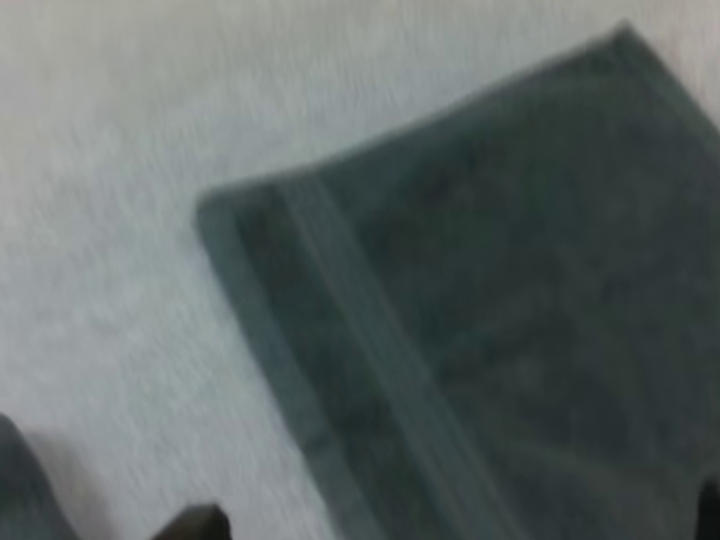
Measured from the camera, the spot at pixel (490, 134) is 46.6 cm away.
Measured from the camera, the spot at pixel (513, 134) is 46.6 cm away.
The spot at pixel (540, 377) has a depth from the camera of 40.7 cm.
